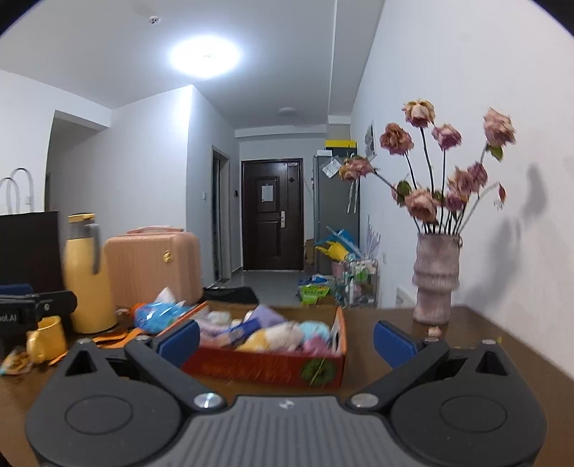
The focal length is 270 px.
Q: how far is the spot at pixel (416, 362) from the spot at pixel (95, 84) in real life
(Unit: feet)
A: About 12.0 feet.
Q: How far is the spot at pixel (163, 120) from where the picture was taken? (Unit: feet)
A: The camera is 8.8 feet from the spot at pixel (163, 120).
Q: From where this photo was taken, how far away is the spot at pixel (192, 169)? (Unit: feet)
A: 9.6 feet or so.
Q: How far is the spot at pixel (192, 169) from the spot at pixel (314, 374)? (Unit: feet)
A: roughly 10.1 feet
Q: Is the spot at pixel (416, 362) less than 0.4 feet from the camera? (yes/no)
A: Yes
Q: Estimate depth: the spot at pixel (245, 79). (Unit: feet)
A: It's 8.8 feet away.
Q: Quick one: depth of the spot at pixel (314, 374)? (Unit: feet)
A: Maybe 1.3 feet.
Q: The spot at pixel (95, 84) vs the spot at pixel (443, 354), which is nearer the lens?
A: I'd say the spot at pixel (443, 354).
